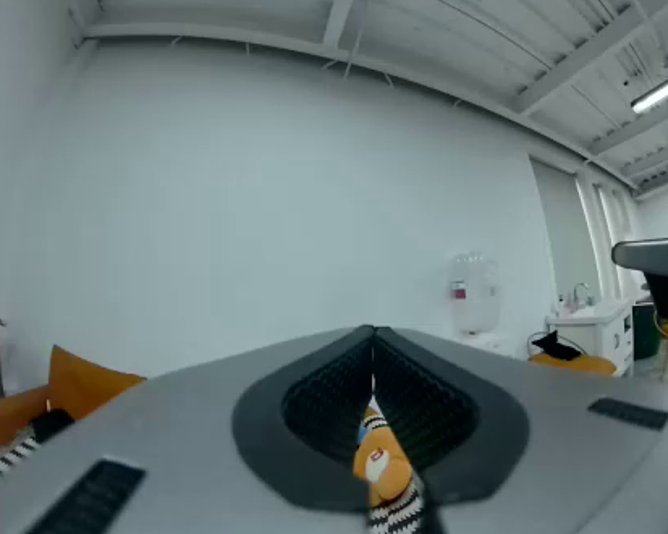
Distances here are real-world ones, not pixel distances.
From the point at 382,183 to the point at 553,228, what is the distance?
2.186 metres

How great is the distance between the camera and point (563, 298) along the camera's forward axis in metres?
1.600

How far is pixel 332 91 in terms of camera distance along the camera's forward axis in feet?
4.546

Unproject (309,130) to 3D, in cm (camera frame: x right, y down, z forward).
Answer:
(-16.7, -81.5, 132.4)

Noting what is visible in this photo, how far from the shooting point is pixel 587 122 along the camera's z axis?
1632 mm

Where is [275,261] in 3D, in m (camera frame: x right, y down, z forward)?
(-0.288, -0.024, 1.221)

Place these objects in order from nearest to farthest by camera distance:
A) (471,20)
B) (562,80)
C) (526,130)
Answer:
1. (471,20)
2. (562,80)
3. (526,130)

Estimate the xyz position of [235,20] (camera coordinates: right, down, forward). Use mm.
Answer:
(-715, -1517, 1036)

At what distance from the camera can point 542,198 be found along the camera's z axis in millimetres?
2033

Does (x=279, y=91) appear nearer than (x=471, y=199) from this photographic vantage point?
Yes

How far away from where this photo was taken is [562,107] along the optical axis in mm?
1540

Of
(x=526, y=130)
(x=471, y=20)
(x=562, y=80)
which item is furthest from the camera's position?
(x=526, y=130)

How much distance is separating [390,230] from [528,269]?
1286 mm

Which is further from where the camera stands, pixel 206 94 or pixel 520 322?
pixel 520 322

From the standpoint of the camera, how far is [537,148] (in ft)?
6.296

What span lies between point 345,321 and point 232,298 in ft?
1.842

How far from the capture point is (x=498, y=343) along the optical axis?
1.147m

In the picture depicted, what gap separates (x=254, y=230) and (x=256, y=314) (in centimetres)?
40.8

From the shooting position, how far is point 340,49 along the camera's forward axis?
3.935ft

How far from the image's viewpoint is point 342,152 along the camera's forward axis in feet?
4.459

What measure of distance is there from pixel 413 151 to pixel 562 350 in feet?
5.747

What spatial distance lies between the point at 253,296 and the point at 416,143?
4.695 feet

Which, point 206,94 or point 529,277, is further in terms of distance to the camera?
point 529,277
